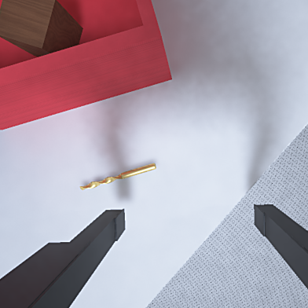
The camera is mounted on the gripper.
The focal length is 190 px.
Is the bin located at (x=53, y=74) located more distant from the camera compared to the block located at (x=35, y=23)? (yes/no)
No
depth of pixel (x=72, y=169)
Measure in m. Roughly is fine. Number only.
0.20
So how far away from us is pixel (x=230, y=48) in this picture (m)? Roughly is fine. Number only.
0.16
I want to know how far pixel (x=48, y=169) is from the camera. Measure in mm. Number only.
202
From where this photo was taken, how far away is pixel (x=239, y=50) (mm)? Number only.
161
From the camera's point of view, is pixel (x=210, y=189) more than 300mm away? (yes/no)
No
